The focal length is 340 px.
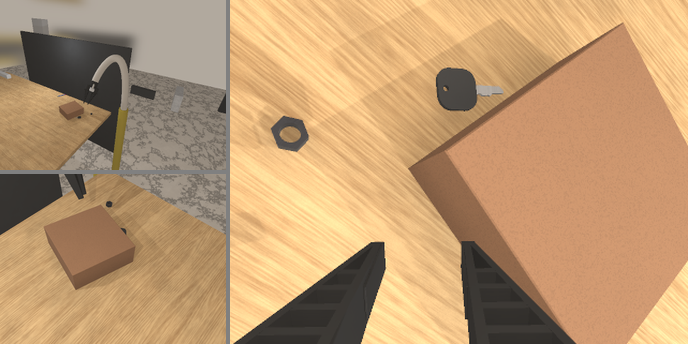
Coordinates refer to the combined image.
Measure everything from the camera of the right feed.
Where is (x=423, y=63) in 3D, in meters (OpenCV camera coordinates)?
(-0.023, -0.069, 0.226)

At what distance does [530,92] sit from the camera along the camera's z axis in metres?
0.18

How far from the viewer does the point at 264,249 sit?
17.3 cm

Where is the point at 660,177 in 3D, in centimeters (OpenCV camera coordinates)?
(12.5, 0.4, 21.8)

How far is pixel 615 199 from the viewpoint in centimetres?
20.0

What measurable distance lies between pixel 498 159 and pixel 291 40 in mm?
133

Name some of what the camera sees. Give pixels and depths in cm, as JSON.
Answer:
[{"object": "nut", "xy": [292, 123], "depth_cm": 18.0}, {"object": "key", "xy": [461, 89], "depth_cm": 23.1}, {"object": "box", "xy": [578, 192], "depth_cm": 18.9}]

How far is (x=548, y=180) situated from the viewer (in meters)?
0.18

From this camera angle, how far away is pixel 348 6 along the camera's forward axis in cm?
20.9

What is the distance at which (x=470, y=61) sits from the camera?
241mm

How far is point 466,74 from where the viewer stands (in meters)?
0.23

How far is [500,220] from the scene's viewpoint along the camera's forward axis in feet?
0.54
